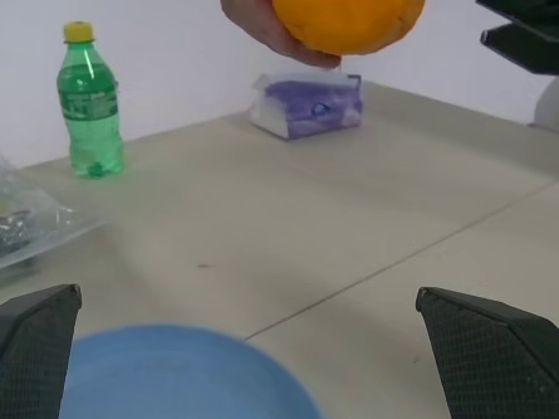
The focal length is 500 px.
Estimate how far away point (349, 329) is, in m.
0.347
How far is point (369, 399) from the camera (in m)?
0.292
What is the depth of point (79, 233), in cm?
39.4
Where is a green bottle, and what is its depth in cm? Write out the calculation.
Position in the image: (86, 81)
Edge pixels: (80, 22), (97, 177)
Span in pixels = √((97 - 80)² + (177 - 22)²) = 156 px
Real span ≈ 16.6 cm
Distance = focal length × real span / span in pixels = 500 × 16.6 / 156 = 53.2 cm
